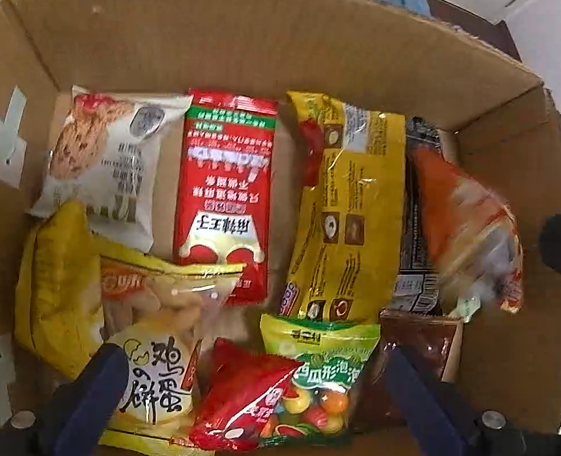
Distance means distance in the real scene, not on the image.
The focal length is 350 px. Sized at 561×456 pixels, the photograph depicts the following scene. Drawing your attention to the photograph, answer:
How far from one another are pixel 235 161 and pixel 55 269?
4.80 inches

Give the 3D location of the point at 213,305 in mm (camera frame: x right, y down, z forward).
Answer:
(-34, 39, 172)

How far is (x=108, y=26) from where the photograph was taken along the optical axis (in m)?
0.142

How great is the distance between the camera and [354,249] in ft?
0.643

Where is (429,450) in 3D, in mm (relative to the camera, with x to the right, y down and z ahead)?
(40, 57, 72)

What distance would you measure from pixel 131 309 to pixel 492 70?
0.252 meters

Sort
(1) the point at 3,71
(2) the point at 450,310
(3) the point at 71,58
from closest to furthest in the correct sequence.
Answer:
(1) the point at 3,71 → (3) the point at 71,58 → (2) the point at 450,310

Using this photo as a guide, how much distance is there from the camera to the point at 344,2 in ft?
0.459

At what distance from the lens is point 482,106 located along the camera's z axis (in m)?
0.221

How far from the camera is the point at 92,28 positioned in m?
0.140

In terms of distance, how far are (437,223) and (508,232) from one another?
43 mm

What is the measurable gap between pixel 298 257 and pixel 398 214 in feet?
0.217

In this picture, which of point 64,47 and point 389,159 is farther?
point 389,159

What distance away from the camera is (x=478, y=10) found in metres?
1.543

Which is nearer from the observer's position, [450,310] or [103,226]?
[103,226]

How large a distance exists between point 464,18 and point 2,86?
2.182 meters

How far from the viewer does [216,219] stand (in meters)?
0.203

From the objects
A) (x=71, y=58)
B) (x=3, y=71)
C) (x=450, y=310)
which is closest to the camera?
(x=3, y=71)

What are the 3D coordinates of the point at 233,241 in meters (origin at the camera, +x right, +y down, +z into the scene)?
(-0.028, 0.008, 0.205)

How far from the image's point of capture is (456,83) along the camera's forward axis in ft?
0.646

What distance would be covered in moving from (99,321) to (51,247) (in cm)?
4.1

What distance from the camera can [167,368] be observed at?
0.155 m

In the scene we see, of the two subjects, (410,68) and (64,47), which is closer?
(64,47)
